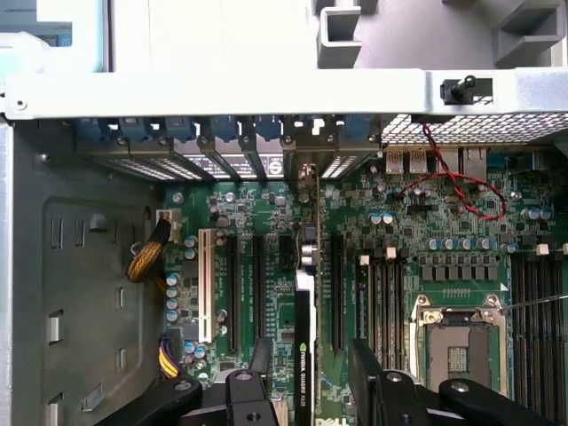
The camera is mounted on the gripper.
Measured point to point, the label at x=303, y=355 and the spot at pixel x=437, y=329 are 132mm apart.
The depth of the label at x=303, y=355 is 202mm.
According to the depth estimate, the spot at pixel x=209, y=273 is 266mm from the camera.
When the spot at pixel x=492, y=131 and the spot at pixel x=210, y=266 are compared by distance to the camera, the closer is the spot at pixel x=492, y=131.
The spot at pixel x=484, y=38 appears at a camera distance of 294mm.
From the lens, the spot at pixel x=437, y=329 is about 274mm away.
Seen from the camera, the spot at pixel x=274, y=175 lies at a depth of 276mm.
